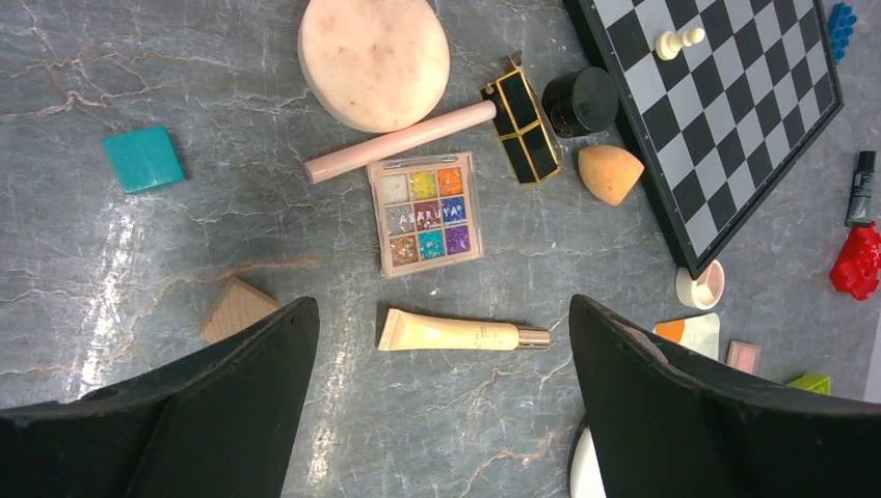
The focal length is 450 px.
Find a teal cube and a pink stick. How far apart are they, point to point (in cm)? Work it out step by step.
Teal cube: at (138, 149), depth ≈ 19.7 cm
Pink stick: at (341, 161), depth ≈ 25.3 cm
Difference across the image ≈ 7.7 cm
Depth difference = 25.3 - 19.7 = 5.6 cm
Distance = √(difference across the image² + depth difference²) = √(7.7² + 5.6²) = 9.5 cm
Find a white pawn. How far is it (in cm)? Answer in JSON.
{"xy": [671, 42], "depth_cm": 34.2}
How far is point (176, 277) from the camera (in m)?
0.23
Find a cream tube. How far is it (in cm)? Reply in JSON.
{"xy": [414, 331], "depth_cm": 28.2}
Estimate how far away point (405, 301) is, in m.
0.29
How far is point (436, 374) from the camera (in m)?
0.31
